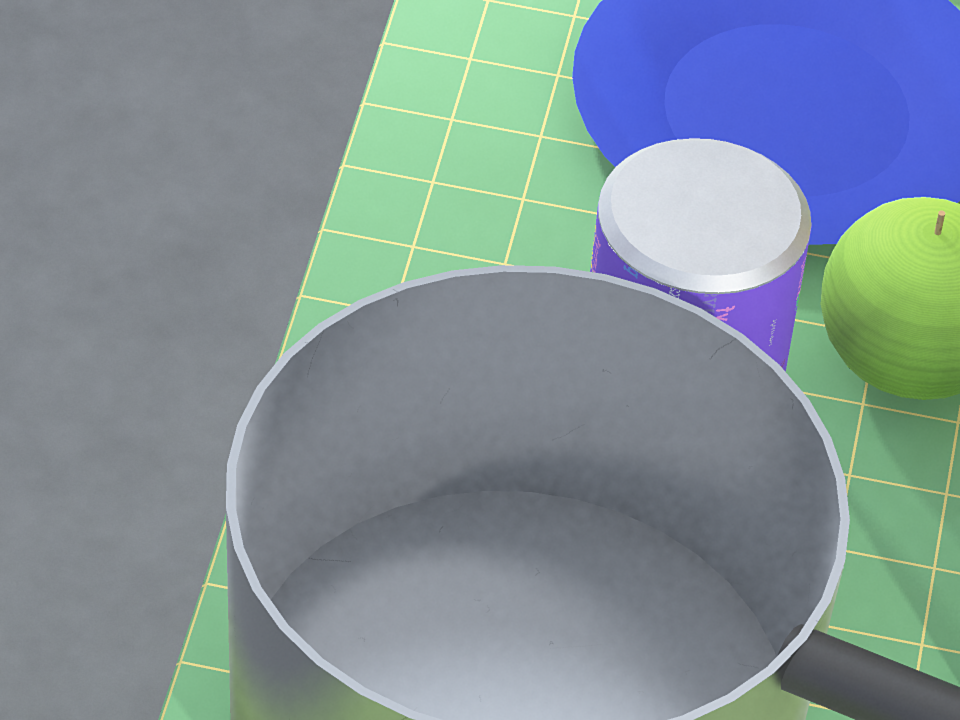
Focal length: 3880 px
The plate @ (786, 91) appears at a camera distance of 1.53 m.
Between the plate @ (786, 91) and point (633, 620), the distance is 0.28 m.
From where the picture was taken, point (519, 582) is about 1.36 m away.
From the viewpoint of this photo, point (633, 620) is 1.35 m away.
